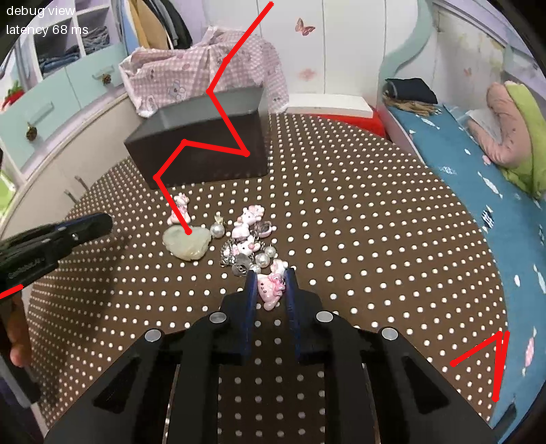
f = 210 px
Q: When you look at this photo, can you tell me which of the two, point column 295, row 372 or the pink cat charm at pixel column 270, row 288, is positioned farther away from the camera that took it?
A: The pink cat charm at pixel column 270, row 288
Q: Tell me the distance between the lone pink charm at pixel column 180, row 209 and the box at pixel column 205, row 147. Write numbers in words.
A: Sixty-one millimetres
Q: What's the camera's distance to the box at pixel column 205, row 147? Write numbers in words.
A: One hundred seventy-six millimetres
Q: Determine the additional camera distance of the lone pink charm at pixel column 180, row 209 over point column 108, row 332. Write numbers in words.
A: Sixty-one millimetres
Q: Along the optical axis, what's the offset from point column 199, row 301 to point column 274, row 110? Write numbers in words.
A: Nine hundred twenty-six millimetres
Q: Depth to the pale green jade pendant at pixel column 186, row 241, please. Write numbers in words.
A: One hundred fifty-four millimetres
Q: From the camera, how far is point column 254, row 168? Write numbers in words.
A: One hundred ninety-five millimetres
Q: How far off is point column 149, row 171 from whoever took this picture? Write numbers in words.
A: One hundred ninety-eight millimetres
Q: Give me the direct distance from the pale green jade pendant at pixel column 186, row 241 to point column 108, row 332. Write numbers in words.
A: One hundred six millimetres
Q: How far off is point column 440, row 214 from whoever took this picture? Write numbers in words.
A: One hundred forty-eight millimetres
